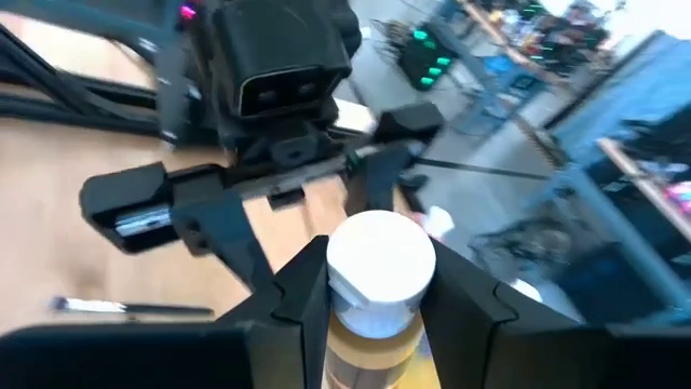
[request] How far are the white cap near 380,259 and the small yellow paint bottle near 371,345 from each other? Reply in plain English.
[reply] The vector from the white cap near 380,259 to the small yellow paint bottle near 371,345 has a length of 2.9 centimeters.
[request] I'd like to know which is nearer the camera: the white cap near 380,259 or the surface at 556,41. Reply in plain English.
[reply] Between the white cap near 380,259 and the surface at 556,41, the one that comes first in depth is the white cap near 380,259.
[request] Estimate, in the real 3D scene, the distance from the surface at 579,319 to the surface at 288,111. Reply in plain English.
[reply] The distance from the surface at 579,319 to the surface at 288,111 is 291.5 centimeters.
